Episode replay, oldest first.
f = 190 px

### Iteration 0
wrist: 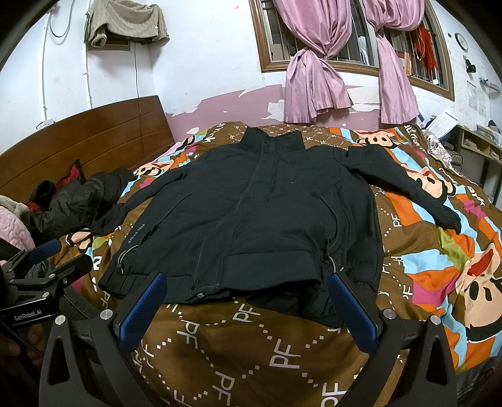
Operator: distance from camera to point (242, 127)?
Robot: 108.7cm.
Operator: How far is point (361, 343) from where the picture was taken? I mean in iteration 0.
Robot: 6.1cm.
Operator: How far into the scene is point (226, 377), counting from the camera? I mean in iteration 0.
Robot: 12.8cm.

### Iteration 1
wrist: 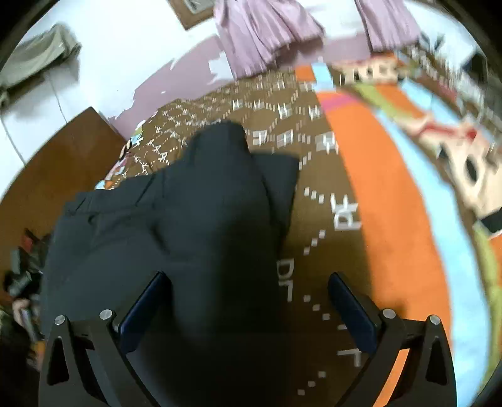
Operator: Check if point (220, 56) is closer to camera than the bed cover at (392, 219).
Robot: No.
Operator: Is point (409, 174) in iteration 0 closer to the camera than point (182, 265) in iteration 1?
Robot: No.
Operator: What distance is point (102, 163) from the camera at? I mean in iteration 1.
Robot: 96.6cm.
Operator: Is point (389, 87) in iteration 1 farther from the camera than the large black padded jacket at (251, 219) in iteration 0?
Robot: Yes.
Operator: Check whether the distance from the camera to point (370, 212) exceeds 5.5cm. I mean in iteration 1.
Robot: Yes.
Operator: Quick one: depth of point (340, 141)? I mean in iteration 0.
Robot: 67.3cm.
